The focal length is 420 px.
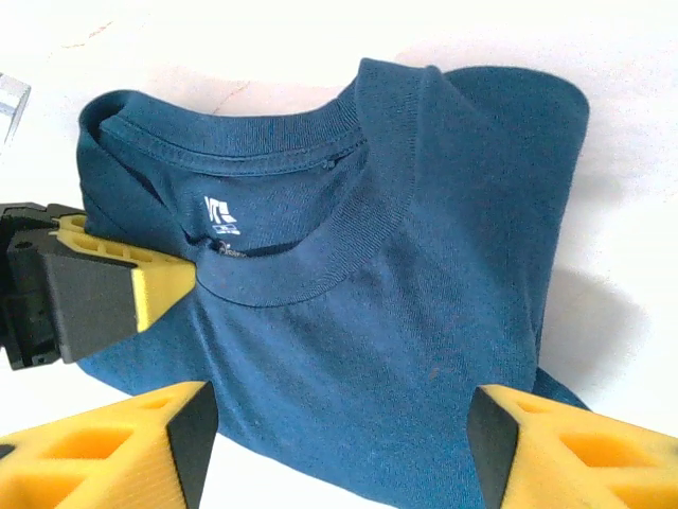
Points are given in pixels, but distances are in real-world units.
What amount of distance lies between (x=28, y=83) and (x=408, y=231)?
12.38 inches

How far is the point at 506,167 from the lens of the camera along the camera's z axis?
0.137 metres

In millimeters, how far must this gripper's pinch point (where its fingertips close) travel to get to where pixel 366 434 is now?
78

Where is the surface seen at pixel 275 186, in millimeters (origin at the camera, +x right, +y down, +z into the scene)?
(-26, -29, 177)

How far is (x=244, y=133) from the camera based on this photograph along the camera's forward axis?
18.0 centimetres

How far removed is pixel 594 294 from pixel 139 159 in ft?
0.676

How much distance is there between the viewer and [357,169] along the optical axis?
0.164m

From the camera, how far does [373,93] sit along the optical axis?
5.90 inches

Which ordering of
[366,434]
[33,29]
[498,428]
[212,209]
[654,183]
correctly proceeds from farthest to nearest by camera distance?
[33,29] → [212,209] → [366,434] → [654,183] → [498,428]

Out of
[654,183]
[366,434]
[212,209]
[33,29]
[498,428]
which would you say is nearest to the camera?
[498,428]

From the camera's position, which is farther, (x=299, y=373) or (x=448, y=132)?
(x=299, y=373)

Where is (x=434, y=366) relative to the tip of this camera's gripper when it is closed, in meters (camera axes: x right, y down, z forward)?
(0.033, 0.006, 0.054)

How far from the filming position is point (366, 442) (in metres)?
0.163

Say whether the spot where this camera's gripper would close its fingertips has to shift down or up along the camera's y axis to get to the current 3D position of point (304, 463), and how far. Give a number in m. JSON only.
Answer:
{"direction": "down", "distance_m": 0.059}

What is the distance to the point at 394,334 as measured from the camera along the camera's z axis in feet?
0.501

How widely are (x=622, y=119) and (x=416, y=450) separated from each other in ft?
0.446

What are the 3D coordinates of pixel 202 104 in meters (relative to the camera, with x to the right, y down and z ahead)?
(-0.072, -0.081, 0.223)

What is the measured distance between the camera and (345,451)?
16.9cm

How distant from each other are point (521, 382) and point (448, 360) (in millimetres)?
24

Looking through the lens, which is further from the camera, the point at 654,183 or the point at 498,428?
the point at 654,183

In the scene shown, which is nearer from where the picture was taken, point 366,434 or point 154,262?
point 366,434

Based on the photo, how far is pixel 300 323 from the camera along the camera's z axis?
6.74 inches

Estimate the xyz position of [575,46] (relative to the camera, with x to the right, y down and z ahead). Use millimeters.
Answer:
(82, -72, 141)

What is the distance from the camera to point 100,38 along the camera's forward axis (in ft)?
0.844

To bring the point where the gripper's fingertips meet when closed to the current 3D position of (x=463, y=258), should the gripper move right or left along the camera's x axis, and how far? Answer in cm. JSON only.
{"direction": "right", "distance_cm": 4.1}

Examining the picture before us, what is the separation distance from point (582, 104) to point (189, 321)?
0.616 ft
